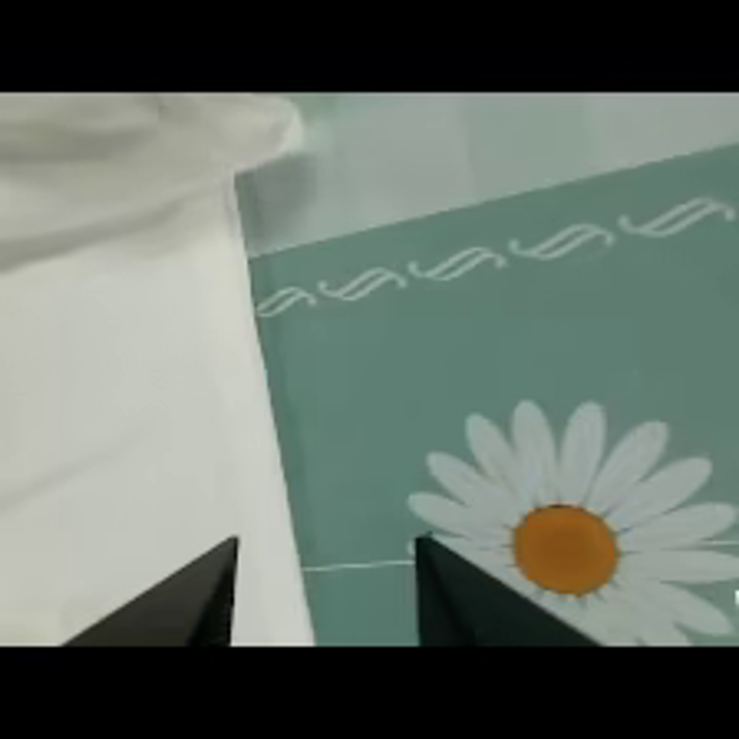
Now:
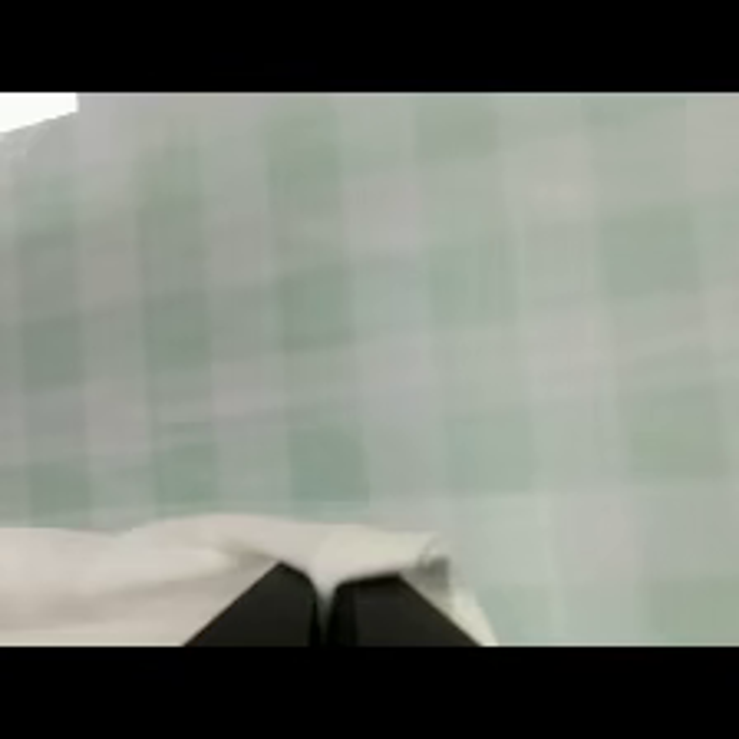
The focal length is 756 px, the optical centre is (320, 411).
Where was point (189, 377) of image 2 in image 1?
out of view
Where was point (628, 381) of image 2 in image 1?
out of view
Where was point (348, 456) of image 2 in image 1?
out of view
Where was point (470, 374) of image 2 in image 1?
out of view
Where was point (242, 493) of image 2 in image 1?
out of view
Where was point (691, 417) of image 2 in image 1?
out of view
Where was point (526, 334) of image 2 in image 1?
out of view
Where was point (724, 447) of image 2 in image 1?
out of view
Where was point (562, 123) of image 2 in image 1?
out of view
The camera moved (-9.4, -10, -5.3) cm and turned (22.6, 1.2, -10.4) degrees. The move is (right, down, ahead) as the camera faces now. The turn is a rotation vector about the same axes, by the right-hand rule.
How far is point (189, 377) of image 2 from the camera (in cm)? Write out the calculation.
Same point in image 1: out of view, so can't triangulate
Depth ≈ 40.6 cm
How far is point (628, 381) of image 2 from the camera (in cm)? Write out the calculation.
Same point in image 1: out of view, so can't triangulate
Depth ≈ 34.0 cm
